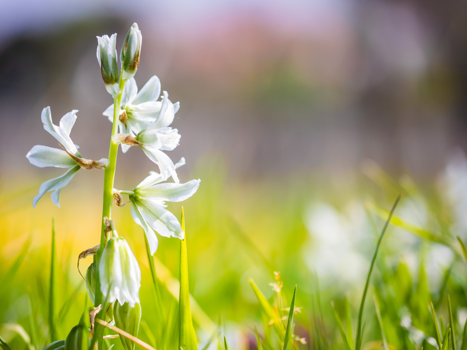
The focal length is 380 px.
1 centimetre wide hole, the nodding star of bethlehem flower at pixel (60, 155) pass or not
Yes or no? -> No.
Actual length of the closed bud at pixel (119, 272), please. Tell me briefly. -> 2.6 centimetres end to end.
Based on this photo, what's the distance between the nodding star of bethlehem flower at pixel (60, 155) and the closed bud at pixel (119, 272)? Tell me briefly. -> Close to 5.0 centimetres.
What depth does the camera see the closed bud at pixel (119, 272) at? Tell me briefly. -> About 13.3 centimetres.
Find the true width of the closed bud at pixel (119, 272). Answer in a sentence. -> That'd be about 1.4 centimetres.
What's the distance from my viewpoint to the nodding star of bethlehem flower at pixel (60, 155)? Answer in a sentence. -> It's roughly 14.5 centimetres from the lens.
